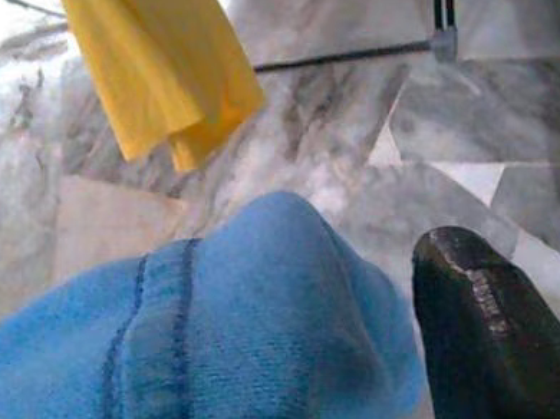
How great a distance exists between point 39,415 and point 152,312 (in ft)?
0.06

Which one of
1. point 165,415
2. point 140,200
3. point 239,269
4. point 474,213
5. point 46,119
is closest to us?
point 165,415

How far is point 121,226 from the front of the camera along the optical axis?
1108mm

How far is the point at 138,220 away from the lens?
1.11 m

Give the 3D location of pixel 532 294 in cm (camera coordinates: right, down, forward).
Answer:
(3.3, 1.1, 7.3)

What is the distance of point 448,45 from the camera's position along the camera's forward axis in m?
1.14

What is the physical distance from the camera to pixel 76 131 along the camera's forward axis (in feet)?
4.31

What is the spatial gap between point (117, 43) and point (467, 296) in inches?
26.93

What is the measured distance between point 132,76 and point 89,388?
0.68 m

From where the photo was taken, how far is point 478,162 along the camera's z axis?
1003 millimetres

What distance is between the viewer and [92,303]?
0.323 ft

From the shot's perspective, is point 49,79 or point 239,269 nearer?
point 239,269

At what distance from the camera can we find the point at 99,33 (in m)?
0.68

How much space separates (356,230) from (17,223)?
674mm

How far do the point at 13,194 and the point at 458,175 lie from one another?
0.89 metres

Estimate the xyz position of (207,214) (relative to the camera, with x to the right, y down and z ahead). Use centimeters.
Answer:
(-13.2, 1.1, 107.5)

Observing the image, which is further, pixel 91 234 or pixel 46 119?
pixel 46 119

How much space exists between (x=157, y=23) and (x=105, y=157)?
55.9 centimetres

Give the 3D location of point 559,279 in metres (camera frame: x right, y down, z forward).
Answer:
(0.418, 0.105, 0.839)

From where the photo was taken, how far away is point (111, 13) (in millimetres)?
676

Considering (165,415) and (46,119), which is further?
(46,119)

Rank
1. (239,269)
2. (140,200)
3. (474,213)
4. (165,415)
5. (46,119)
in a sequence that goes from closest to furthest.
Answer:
(165,415), (239,269), (474,213), (140,200), (46,119)

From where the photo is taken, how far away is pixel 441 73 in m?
1.16
